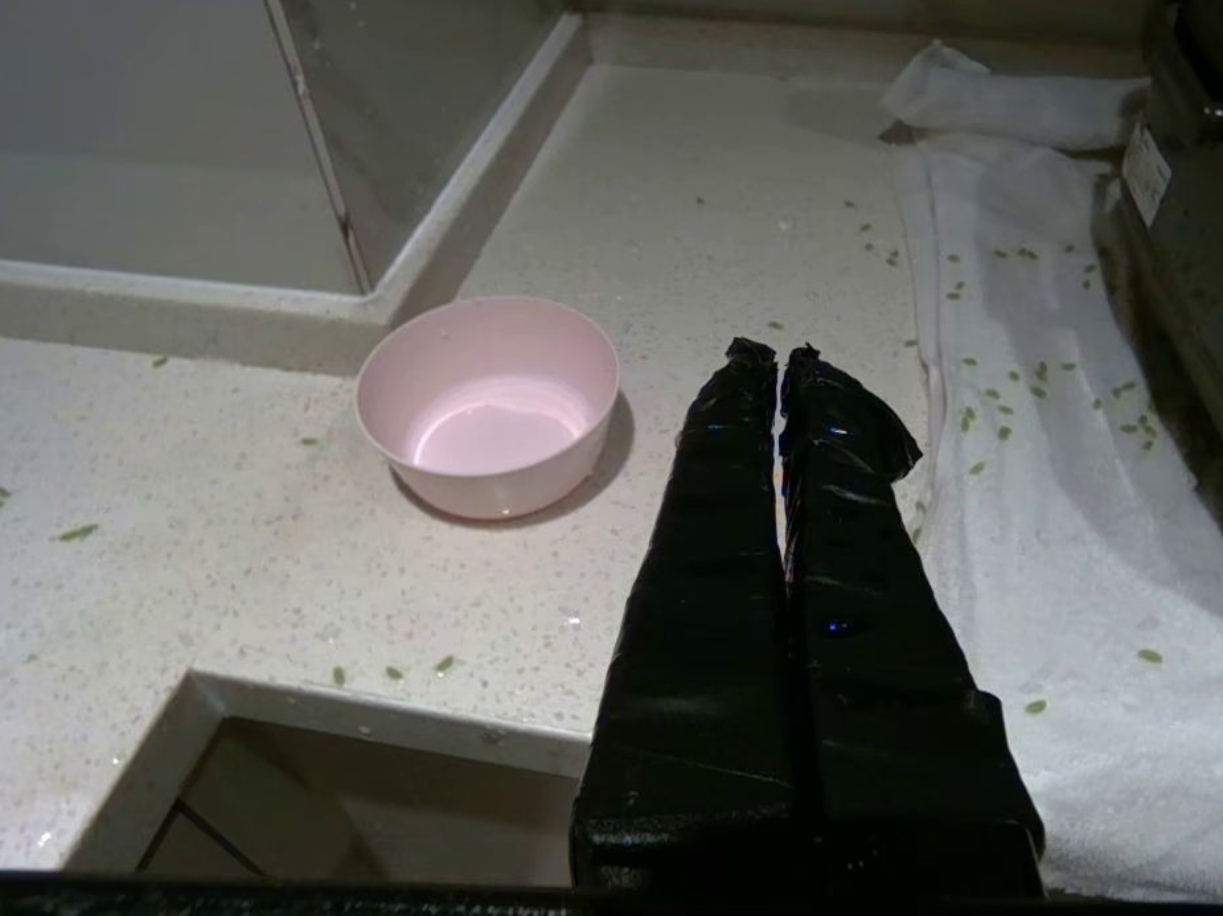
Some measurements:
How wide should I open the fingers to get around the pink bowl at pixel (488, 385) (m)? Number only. 0.115
